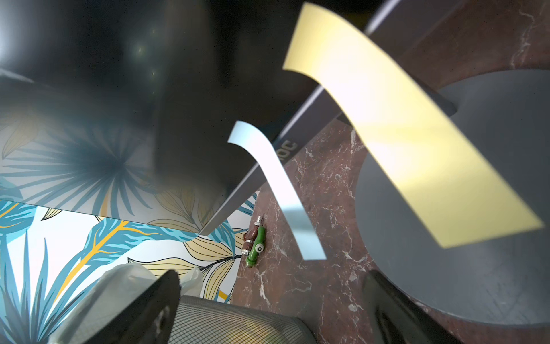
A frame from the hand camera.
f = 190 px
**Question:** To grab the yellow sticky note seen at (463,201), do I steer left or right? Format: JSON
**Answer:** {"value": "right"}

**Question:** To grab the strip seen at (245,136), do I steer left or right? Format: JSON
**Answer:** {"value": "left"}

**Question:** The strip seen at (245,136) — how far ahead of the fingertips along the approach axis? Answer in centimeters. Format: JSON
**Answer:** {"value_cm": 3.6}

